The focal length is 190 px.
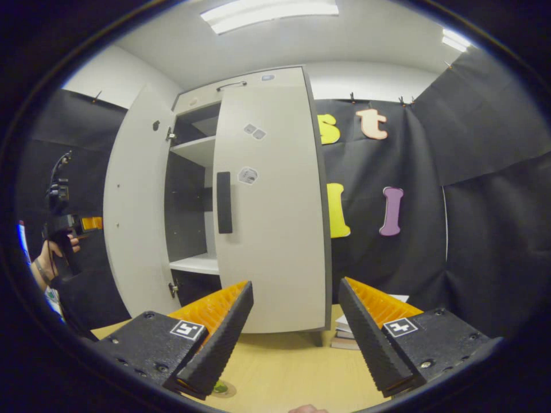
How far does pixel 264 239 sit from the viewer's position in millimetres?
428

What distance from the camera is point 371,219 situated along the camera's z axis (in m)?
0.839

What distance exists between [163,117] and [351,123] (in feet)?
3.132

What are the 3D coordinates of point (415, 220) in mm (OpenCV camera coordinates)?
(748, 82, 775)

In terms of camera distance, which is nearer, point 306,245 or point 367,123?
point 306,245

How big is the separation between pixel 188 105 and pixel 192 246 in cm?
63.0

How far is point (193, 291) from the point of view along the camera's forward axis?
0.631m

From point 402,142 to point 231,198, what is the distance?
985mm

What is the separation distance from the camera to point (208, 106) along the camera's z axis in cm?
52.4

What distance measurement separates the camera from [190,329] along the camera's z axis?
0.065 meters

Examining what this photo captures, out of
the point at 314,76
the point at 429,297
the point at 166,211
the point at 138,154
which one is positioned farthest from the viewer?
the point at 314,76

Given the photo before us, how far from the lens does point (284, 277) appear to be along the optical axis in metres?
0.416

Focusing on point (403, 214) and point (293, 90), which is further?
point (403, 214)

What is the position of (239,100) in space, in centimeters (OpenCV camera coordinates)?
(-11.9, -37.5, 48.1)

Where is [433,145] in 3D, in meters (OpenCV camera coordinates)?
(0.882, -0.404, 0.700)

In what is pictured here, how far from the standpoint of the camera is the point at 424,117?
0.709m

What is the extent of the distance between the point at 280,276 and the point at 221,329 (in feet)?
1.185

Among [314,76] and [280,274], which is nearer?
[280,274]

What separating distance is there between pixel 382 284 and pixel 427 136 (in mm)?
1029

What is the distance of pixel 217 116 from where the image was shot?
62.1 cm

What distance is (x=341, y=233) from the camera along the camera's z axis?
85.7 centimetres

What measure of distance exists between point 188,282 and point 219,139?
595 millimetres

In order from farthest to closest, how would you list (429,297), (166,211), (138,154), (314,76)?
(314,76) > (429,297) > (166,211) > (138,154)
